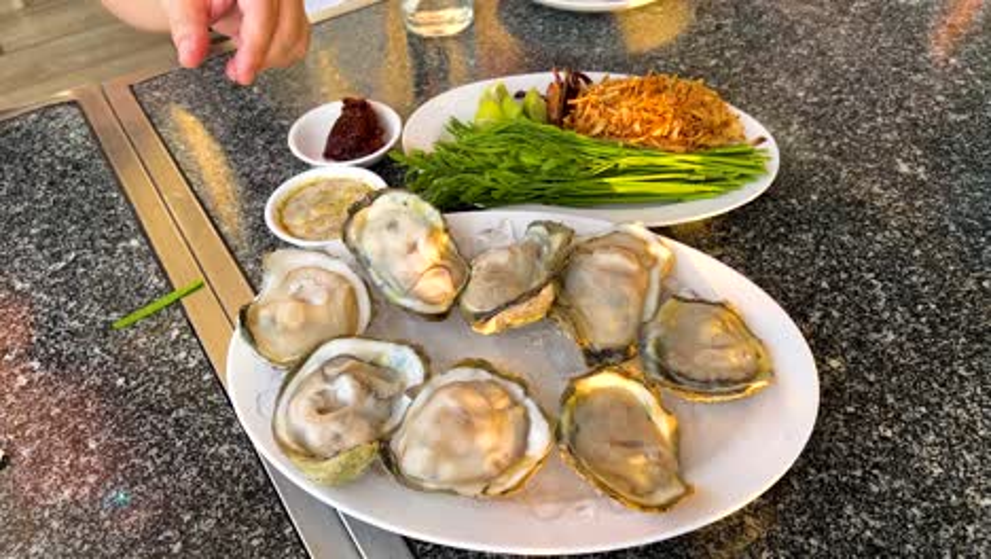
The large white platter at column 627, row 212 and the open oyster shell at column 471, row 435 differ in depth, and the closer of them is the open oyster shell.
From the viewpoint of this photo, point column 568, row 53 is 120cm away.
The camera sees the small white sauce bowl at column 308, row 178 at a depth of 99cm.
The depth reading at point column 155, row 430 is 84cm.
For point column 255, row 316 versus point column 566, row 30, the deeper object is point column 566, row 30.
